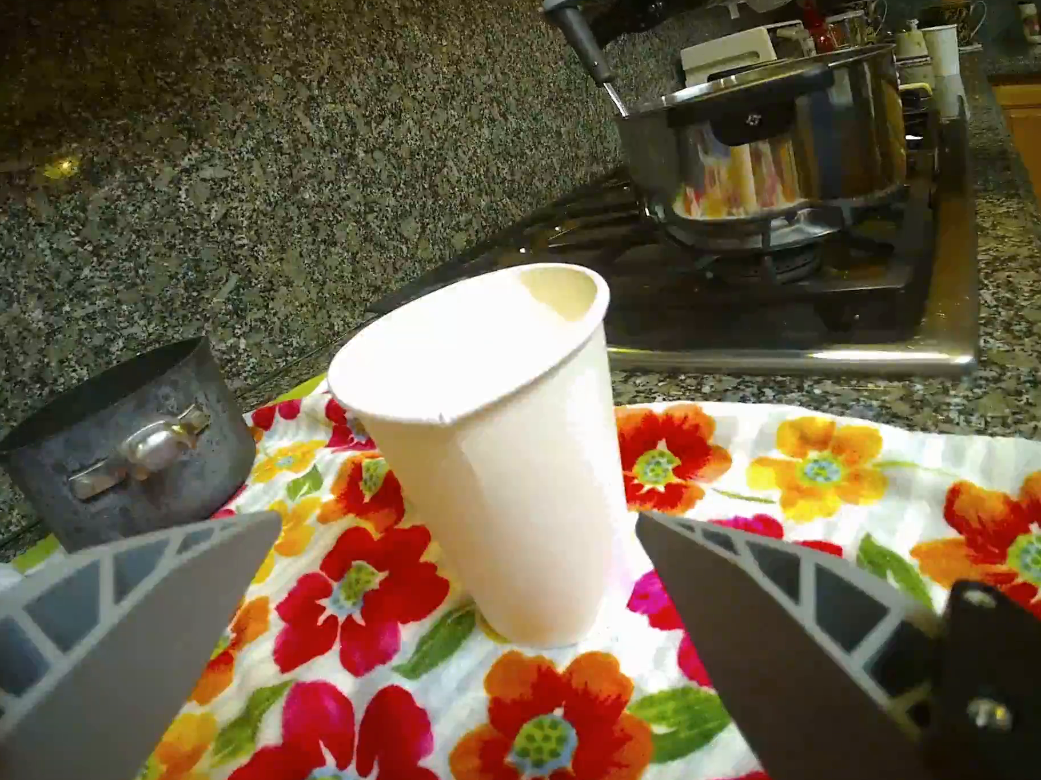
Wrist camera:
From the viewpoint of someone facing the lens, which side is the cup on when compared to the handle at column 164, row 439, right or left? left
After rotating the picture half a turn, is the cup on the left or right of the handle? left
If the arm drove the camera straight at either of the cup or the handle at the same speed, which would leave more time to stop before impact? the handle
